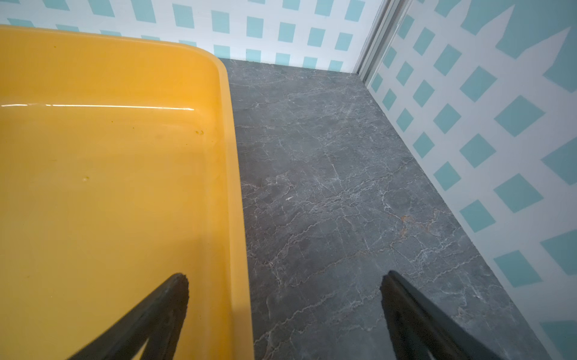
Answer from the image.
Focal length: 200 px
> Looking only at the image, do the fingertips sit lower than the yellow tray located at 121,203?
yes
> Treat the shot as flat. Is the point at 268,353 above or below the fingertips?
below
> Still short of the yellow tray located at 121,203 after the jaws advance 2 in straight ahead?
yes
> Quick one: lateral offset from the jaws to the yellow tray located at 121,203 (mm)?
137 to the left
